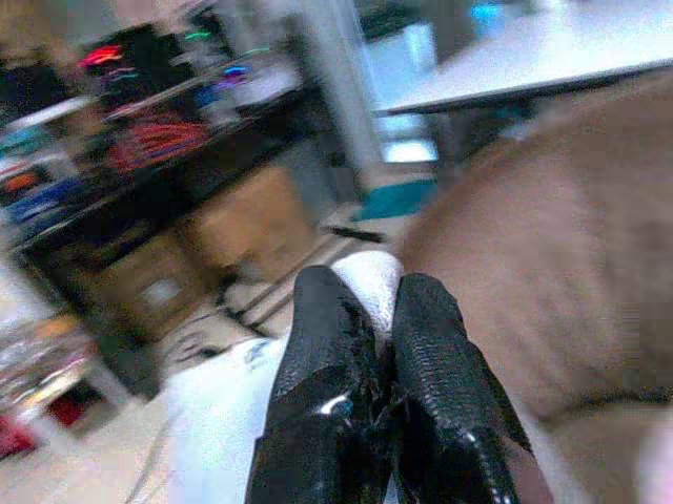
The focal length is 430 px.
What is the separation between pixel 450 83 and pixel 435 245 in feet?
1.68

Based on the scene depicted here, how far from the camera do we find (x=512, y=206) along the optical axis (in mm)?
523

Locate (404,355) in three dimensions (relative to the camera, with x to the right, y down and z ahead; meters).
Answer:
(0.010, 0.017, 0.067)

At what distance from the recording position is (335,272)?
92 mm

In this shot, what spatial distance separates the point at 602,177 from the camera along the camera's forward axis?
50.2cm

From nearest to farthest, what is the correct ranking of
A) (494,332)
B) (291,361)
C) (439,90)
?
(291,361)
(494,332)
(439,90)

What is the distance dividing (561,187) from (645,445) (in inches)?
12.10

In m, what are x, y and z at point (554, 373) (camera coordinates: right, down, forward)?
(0.255, 0.147, 0.501)

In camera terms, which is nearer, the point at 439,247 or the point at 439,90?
the point at 439,247

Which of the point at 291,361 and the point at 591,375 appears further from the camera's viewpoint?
the point at 591,375

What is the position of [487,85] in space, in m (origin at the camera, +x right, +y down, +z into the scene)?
(0.278, -0.301, 0.788)

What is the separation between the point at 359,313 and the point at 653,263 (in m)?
0.54

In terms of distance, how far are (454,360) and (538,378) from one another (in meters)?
0.51

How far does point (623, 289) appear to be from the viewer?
1.639ft

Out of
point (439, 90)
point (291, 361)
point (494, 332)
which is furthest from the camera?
point (439, 90)

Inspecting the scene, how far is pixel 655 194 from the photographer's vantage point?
0.48 m

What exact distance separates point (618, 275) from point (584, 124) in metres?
0.19

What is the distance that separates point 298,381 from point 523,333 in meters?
0.48

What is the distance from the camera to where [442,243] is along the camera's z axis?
521 millimetres

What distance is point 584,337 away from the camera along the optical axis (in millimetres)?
503

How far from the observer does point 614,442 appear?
496mm

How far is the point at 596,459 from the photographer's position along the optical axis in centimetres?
48.6
